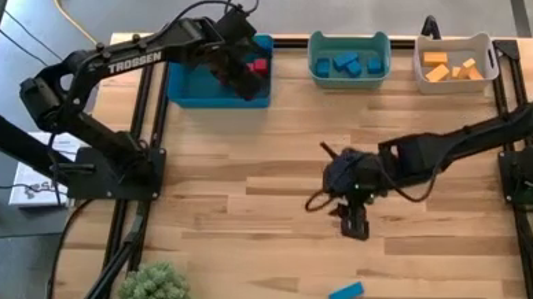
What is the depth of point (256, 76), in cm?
95.0
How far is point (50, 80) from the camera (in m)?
0.706
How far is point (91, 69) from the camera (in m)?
0.675
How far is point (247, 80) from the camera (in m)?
0.947
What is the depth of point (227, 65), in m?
0.916
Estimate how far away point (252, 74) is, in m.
0.948
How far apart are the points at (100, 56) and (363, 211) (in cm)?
53.0
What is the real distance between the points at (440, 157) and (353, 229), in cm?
21.0
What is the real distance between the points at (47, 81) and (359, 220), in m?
0.572
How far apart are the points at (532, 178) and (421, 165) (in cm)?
33.8
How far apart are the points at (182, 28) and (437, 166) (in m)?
0.509
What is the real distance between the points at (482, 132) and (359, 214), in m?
0.271
